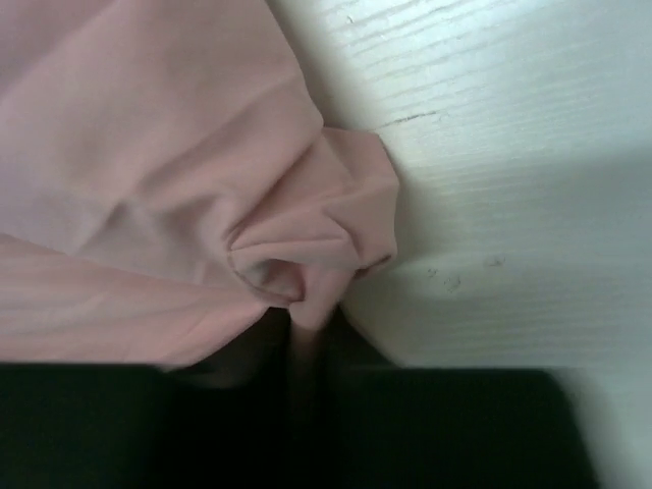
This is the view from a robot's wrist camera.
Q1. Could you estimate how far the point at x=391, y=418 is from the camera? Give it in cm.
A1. Roughly 3.1 centimeters from the viewpoint.

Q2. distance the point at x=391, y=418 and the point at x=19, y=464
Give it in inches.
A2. Roughly 1.1 inches.

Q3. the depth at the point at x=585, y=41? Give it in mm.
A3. The camera is 94 millimeters from the point at x=585, y=41.

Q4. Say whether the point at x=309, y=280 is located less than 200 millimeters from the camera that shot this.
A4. Yep.

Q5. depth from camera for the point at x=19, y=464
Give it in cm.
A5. Around 2.9 centimeters.

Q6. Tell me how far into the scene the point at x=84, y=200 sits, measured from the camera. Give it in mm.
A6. It's roughly 141 millimeters from the lens.

